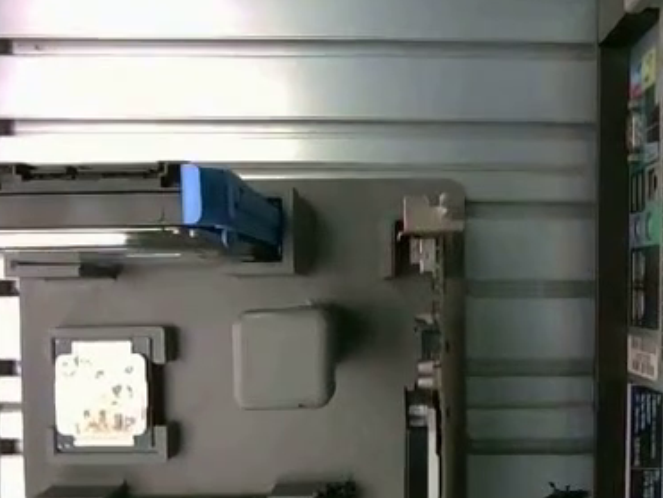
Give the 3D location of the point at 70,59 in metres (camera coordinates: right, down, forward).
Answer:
(-0.128, -0.093, 0.373)

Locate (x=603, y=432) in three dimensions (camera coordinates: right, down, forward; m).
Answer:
(0.131, 0.089, 0.321)

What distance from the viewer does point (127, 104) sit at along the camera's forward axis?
36.9 centimetres

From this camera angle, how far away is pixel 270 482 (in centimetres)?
34.4

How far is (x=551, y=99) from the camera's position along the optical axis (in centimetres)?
34.5

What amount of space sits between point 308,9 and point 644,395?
251 millimetres

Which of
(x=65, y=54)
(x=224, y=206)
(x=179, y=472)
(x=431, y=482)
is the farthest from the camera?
(x=65, y=54)

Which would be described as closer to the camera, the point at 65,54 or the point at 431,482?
the point at 431,482

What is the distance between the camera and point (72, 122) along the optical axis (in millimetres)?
373

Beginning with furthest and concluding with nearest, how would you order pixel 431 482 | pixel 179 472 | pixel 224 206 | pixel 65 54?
pixel 65 54
pixel 179 472
pixel 431 482
pixel 224 206

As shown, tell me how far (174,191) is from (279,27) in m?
0.19

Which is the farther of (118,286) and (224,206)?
(118,286)

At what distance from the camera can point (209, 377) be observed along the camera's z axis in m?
0.35

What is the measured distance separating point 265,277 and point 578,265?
15.4 centimetres

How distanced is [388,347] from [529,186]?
0.11 m

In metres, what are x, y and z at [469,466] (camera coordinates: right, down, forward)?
(0.069, 0.110, 0.342)

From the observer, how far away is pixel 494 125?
1.143 ft

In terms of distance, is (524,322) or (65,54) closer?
(524,322)

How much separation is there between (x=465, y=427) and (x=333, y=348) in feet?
0.50

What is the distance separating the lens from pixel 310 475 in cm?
34.3

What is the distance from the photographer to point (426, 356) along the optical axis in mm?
272

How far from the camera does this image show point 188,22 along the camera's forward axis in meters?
0.37

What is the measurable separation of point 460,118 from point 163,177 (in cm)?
18.9
